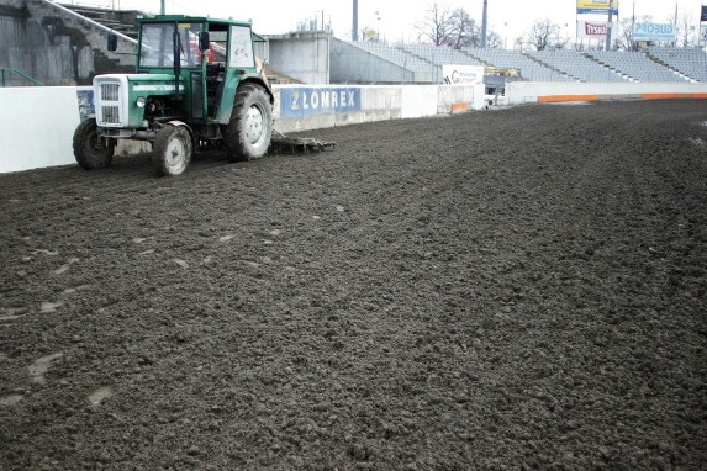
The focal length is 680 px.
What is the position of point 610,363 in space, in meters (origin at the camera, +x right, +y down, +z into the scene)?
(1.63, 0.82, 4.43)

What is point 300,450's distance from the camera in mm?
3321

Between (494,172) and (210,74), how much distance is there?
5265 millimetres

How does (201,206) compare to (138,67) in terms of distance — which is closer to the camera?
(201,206)

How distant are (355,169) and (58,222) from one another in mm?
5616

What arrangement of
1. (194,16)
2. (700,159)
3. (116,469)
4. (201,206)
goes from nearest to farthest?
(116,469), (201,206), (194,16), (700,159)

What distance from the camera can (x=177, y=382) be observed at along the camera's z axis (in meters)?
3.94

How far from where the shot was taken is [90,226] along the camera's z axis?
7491 millimetres

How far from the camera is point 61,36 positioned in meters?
25.5

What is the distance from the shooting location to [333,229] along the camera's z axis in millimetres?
7617

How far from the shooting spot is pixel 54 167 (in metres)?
11.9

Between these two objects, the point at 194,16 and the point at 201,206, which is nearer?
the point at 201,206

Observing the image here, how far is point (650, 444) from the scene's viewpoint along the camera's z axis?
3.50m

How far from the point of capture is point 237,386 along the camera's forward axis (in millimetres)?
3919

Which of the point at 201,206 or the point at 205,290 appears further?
the point at 201,206

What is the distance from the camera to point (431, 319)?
5.05m

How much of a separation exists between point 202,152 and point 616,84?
148ft

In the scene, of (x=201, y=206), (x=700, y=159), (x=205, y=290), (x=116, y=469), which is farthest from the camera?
(x=700, y=159)

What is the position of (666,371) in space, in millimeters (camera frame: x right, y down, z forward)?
(1947, 852, 4339)

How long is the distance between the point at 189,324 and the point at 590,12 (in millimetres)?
80438

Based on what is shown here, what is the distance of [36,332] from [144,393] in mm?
1331

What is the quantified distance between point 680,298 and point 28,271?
556cm

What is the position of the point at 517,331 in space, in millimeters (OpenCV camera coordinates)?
(1161, 681, 4889)
